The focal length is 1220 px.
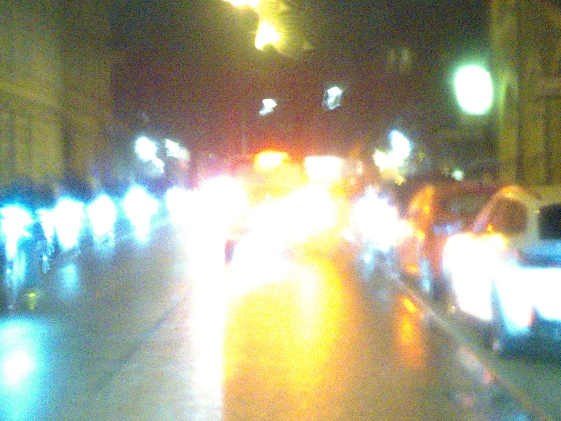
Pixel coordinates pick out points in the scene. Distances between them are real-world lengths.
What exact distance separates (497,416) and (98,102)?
5097 centimetres

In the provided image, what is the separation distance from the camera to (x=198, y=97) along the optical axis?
258 ft

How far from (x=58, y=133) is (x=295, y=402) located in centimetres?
4075

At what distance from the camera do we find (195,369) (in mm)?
10221

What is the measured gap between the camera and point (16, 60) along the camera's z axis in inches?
1622

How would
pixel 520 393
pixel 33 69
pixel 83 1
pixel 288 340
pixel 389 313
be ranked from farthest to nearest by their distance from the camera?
pixel 83 1 → pixel 33 69 → pixel 389 313 → pixel 288 340 → pixel 520 393

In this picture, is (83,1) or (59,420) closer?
(59,420)

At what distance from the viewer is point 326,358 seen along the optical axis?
11.0m

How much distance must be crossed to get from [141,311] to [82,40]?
40.4 metres

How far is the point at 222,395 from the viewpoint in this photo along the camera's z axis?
903 centimetres

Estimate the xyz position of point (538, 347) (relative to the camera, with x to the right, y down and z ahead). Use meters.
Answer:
(2.14, 1.13, 10.06)

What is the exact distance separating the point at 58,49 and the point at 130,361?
1540 inches

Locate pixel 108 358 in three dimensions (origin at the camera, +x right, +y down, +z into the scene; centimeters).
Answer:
(-156, 133, 1108)

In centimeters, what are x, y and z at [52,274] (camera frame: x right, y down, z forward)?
(-286, 80, 1536)

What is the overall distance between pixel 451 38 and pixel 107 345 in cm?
3866

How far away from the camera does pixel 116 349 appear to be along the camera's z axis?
11.6m

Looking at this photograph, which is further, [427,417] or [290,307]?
[290,307]

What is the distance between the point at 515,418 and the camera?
325 inches

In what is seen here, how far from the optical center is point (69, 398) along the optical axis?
884cm

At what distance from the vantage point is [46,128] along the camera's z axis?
4601cm

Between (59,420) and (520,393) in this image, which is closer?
(59,420)

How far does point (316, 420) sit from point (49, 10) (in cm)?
3997

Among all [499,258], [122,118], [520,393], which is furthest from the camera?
[122,118]
